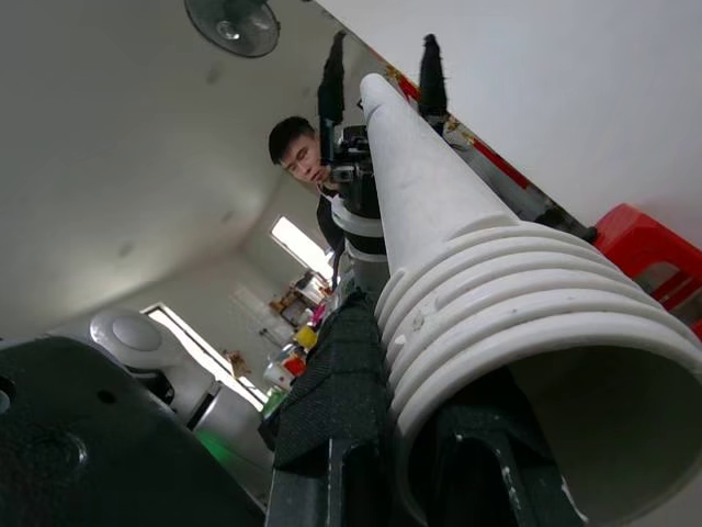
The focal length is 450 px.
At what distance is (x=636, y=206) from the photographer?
101.8 centimetres

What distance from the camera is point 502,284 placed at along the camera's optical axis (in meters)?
0.064

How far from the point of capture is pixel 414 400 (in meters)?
0.061

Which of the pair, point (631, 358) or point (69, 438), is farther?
point (69, 438)

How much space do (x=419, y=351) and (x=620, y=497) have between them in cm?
4.4

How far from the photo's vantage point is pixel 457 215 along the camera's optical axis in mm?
93

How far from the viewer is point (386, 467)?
0.063m

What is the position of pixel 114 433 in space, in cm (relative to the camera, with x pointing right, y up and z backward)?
(-11.7, -8.6, -22.0)

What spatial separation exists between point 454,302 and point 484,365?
1.1 cm

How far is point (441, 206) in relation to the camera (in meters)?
0.101

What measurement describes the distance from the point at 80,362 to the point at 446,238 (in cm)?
25.1

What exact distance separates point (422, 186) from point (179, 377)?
25.4 cm

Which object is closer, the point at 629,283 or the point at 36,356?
the point at 629,283

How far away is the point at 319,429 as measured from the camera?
0.193 feet

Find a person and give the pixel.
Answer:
[297,148]

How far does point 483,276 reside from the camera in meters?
0.067

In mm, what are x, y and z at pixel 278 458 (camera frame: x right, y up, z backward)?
(-10, -28, -62)
